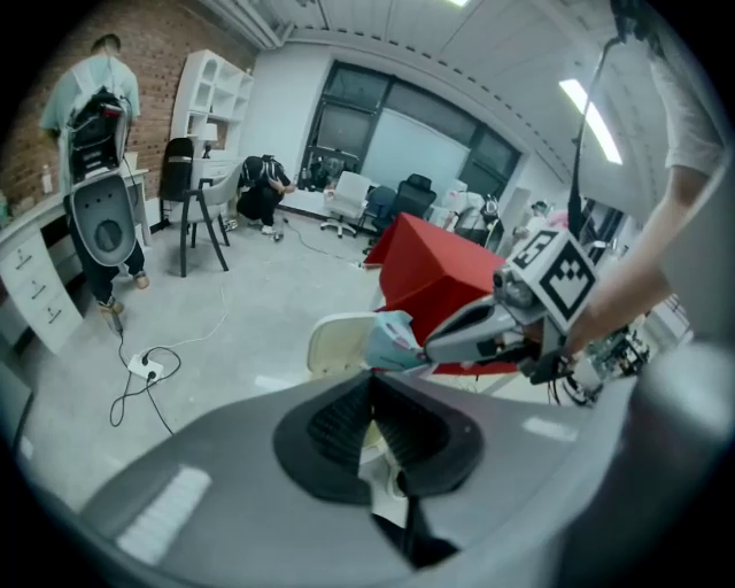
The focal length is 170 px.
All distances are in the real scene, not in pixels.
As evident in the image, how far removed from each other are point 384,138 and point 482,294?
309.7 cm

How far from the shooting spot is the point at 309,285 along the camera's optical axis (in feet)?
4.461

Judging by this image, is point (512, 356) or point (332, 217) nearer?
point (512, 356)

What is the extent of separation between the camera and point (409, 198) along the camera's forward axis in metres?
2.083

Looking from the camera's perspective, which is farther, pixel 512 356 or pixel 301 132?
pixel 301 132

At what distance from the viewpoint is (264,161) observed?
1.375 metres

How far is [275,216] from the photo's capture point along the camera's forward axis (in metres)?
2.248

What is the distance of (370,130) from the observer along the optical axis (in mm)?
2173

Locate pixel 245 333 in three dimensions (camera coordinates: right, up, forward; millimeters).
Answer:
(-704, -263, 845)

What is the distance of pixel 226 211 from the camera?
167.6 cm

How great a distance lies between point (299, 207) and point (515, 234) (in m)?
3.683

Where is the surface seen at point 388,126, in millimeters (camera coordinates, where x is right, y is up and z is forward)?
(305, 2555, 2168)

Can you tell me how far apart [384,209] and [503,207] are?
248.2cm

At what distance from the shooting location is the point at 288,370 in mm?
790

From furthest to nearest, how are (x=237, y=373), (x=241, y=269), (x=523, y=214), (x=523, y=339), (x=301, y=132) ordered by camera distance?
(x=523, y=214)
(x=301, y=132)
(x=241, y=269)
(x=237, y=373)
(x=523, y=339)

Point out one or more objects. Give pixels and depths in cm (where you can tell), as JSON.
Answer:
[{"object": "bin", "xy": [339, 341], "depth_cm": 42.9}, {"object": "wrapper", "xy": [393, 341]}]

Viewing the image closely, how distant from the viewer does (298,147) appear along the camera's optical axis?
200.9 cm

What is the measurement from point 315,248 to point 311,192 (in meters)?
1.252
